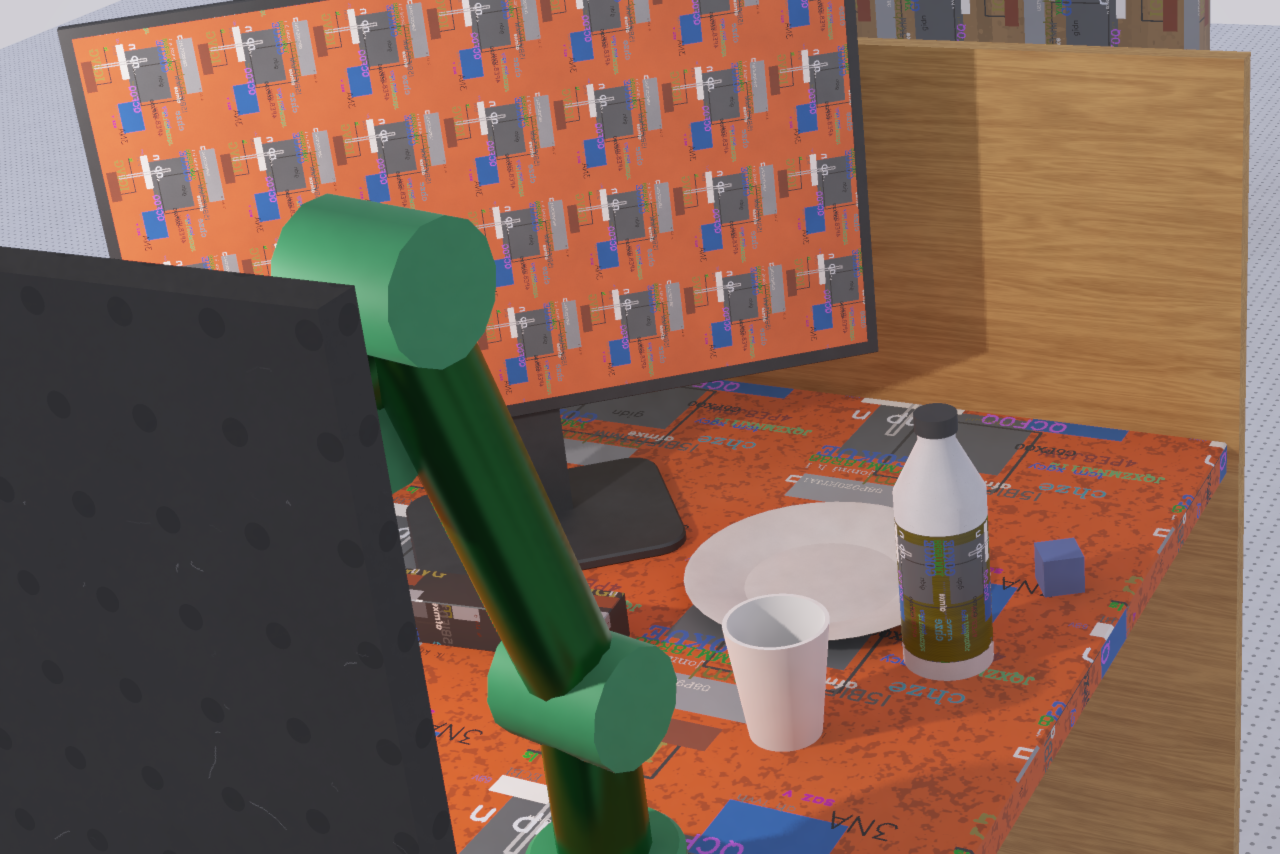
distance from camera to the bottle seen at (943, 553) (feet)? Return JSON.
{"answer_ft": 4.8}
Camera distance of pixel (1185, 533) (feet)? Return JSON.
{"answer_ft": 5.5}
Which of these two is further from the camera: pixel (202, 782), the cube seen at (1059, 567)? Return JSON.
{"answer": "cube seen at (1059, 567)"}
Distance, the bottle seen at (943, 553) to the cube seen at (1059, 567) (feet)? Return JSON.
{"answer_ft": 0.5}
From the camera's point of view, is pixel (1218, 678) more than 8 ft away? Return JSON.
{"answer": false}
